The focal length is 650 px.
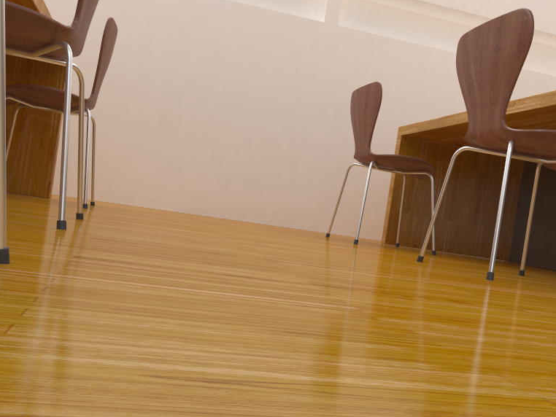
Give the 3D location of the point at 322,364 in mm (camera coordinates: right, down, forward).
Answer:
(28, 101, 414)

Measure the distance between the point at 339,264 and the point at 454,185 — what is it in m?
2.15

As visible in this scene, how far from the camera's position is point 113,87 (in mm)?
3529

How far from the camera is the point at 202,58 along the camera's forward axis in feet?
11.9

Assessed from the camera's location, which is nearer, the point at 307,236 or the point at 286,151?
the point at 307,236

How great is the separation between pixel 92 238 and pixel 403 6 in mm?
3398

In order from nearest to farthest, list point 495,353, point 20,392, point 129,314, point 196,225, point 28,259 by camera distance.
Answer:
point 20,392, point 129,314, point 495,353, point 28,259, point 196,225

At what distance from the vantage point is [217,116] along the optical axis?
3.65 m

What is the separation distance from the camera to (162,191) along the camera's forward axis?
360 centimetres

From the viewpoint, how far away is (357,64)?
3816mm

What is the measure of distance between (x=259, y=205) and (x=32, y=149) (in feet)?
4.45

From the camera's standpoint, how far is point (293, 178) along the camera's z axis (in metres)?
3.75

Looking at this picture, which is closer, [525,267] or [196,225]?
[196,225]

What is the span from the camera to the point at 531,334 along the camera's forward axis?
2.29 feet

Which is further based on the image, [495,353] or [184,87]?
[184,87]

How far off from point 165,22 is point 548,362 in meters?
3.35

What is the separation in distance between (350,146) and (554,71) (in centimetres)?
165

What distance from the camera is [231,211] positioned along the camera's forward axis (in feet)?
12.1

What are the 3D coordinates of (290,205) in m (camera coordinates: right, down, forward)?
(0.07, -0.02, 3.75)

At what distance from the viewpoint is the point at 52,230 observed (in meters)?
1.18

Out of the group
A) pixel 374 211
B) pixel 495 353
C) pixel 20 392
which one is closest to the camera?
pixel 20 392

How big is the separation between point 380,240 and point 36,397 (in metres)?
3.67

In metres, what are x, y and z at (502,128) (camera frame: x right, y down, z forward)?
(0.59, -0.21, 1.68)
